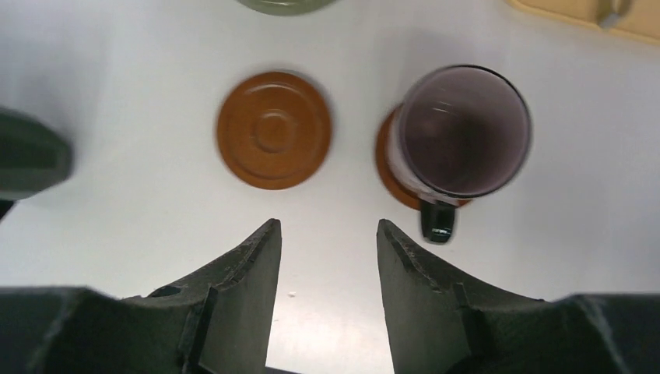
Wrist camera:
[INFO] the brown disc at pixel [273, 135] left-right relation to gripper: left
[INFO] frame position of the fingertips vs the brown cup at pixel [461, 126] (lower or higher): lower
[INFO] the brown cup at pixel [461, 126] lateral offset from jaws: 11 centimeters right
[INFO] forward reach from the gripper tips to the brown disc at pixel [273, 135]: 15 centimeters
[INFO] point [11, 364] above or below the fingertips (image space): below
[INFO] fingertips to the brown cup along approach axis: 14 centimeters
